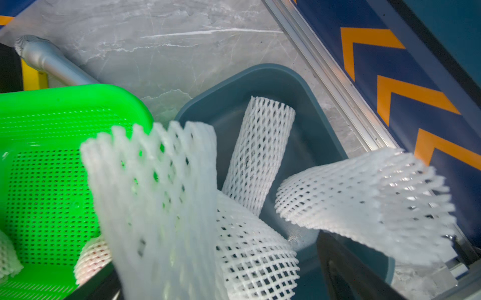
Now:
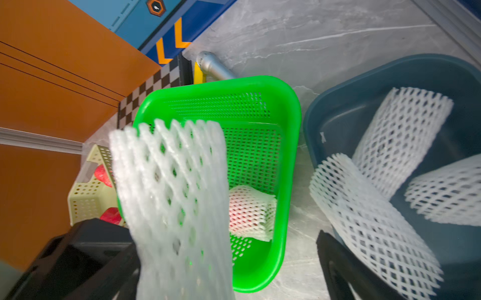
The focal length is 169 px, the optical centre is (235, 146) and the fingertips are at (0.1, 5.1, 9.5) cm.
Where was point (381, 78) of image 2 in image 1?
[241, 86]
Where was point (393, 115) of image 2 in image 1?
[253, 126]
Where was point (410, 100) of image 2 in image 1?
[263, 110]
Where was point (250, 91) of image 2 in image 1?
[91, 105]
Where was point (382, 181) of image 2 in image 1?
[252, 192]
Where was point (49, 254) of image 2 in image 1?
out of view
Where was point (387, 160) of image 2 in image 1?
[252, 173]
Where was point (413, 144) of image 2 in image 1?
[270, 154]
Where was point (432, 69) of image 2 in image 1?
[277, 79]
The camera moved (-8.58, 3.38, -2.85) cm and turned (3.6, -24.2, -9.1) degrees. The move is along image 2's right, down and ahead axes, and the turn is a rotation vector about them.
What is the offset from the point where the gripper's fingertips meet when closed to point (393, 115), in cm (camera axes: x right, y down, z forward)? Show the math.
Same point in image 1: (253, 126)
Lens distortion: small
Without the rotation = (253, 126) rotated by (-3.6, 24.2, 9.1) degrees = (336, 144)
Parallax in x = 336 - 393 = -57 px
Pixels from centre = 336 - 235 = 101 px
Depth = (focal length × move right - pixels from centre × move ahead) / parallax = (169 × (-8.58) - 101 × (-2.85)) / (-57) = (-1450.02 - (-287.85)) / (-57) = -1162.17 / (-57) = 20.4 cm
Right of the camera ≈ 19.3 cm
Down from the camera ≈ -3.5 cm
From the fingertips = (right, down, depth) - fingertips = (19.3, -3.5, 20.4) - (0.1, 5.1, 9.5) = (19.2, -8.6, 10.9) cm
Between the fingers? no
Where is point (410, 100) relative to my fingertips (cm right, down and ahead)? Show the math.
Same point in image 1: (263, 110)
Lens distortion: small
Without the rotation = (263, 110) rotated by (-3.6, 24.2, 9.1) degrees = (352, 127)
Parallax in x = 352 - 410 = -58 px
Pixels from centre = 352 - 235 = 117 px
Depth = (focal length × move right - pixels from centre × move ahead) / parallax = (169 × (-8.58) - 117 × (-2.85)) / (-58) = (-1450.02 - (-333.45)) / (-58) = -1116.57 / (-58) = 19.3 cm
Right of the camera ≈ 20.1 cm
Down from the camera ≈ -5.0 cm
From the fingertips = (right, down, depth) - fingertips = (20.1, -5.0, 19.3) - (0.1, 5.1, 9.5) = (20.0, -10.1, 9.8) cm
Between the fingers? no
